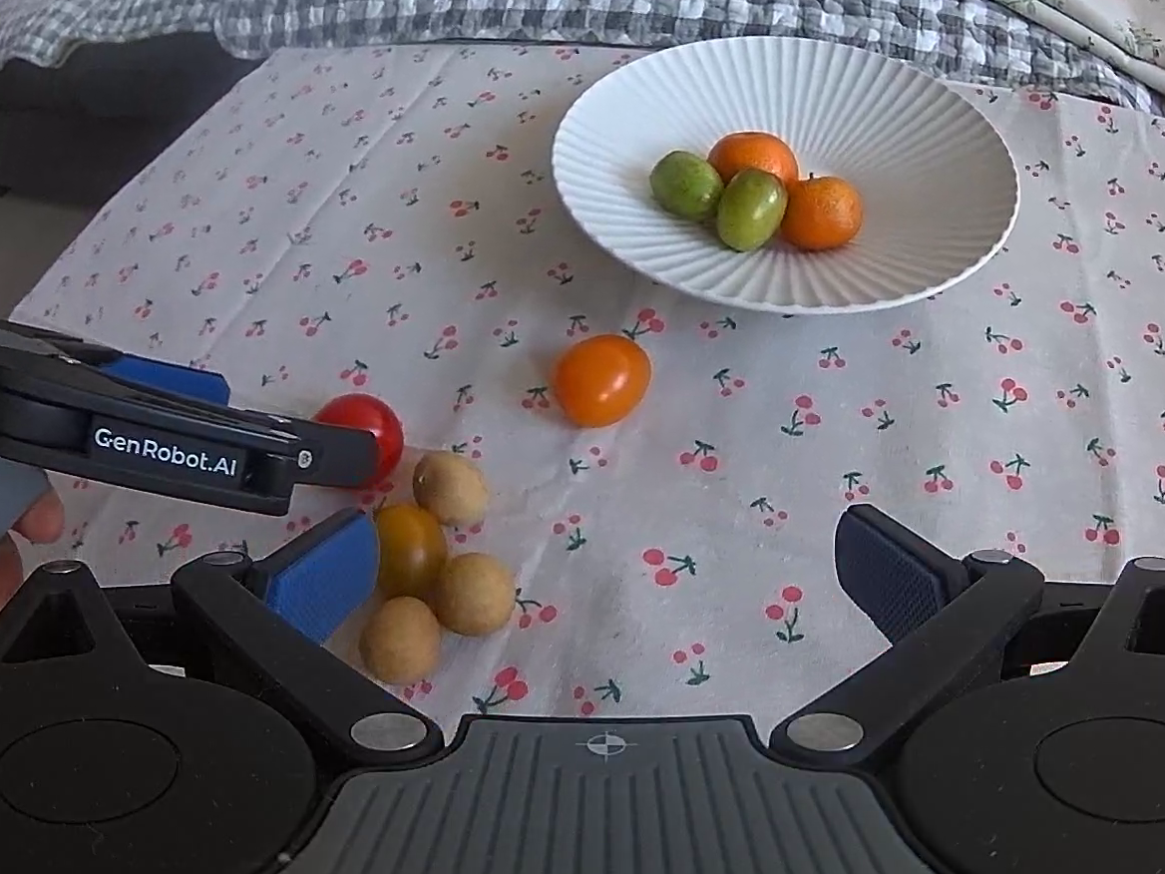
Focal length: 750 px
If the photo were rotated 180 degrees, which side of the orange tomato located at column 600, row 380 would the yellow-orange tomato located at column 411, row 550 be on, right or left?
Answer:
Right
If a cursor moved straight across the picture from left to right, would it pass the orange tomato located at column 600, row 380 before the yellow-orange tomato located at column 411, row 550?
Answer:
No
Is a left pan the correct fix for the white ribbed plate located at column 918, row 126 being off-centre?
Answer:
No
